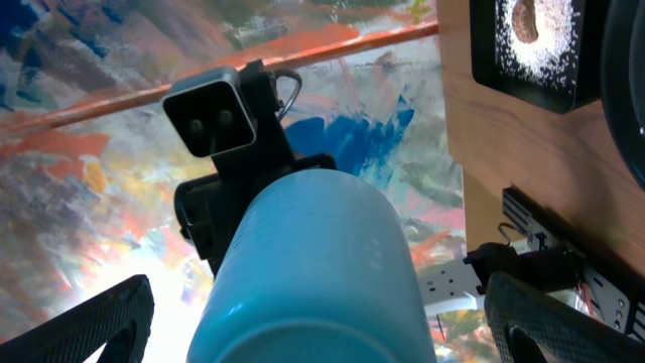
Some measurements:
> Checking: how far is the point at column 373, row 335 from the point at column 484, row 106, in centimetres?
73.3
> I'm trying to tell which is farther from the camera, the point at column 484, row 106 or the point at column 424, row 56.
point at column 424, row 56
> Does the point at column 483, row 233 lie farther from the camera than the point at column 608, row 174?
Yes
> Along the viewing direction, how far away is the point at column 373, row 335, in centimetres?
7.2
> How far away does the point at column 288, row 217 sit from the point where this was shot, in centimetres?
10.8
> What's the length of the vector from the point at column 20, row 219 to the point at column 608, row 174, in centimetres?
150.9
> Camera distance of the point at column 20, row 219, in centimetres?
106.8
